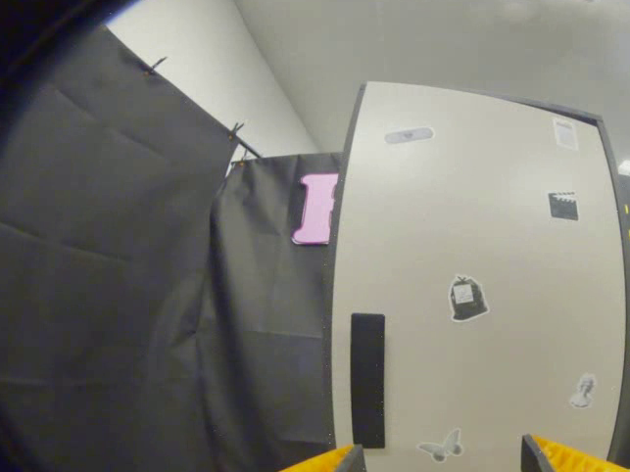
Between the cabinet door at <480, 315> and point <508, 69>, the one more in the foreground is the cabinet door at <480, 315>.
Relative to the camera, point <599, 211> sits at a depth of 29 centimeters.
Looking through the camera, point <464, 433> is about 26 centimeters away.
